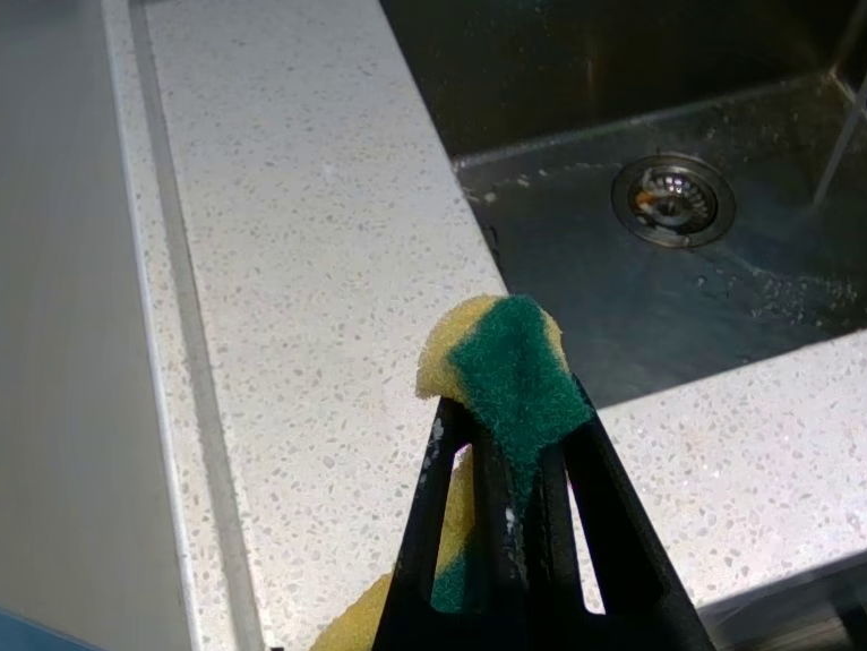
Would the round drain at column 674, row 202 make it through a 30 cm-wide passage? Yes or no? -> Yes
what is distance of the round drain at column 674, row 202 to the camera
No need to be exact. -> The depth is 68 cm.
